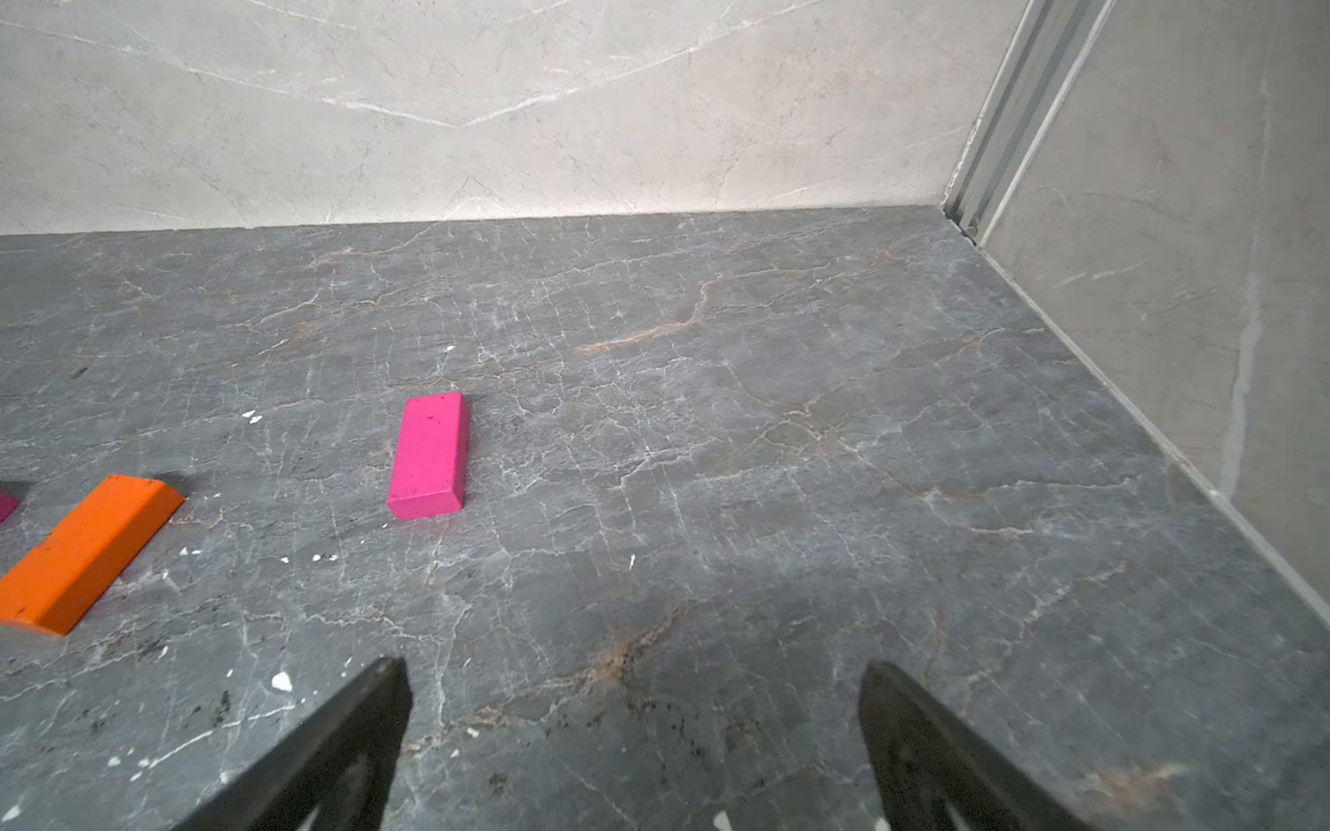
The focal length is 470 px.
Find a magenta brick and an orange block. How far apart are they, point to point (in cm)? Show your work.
Magenta brick: pixel (427, 486), depth ≈ 20.6 cm
Orange block: pixel (99, 543), depth ≈ 19.2 cm
Offset in the image plane ≈ 13.2 cm
Depth offset = 20.6 - 19.2 = 1.4 cm
Straight-line distance = sqrt(offset in the image plane^2 + depth offset^2) = sqrt(13.2^2 + 1.4^2) = 13.3 cm
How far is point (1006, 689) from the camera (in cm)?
16.3
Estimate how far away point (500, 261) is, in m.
0.352
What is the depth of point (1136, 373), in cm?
29.2
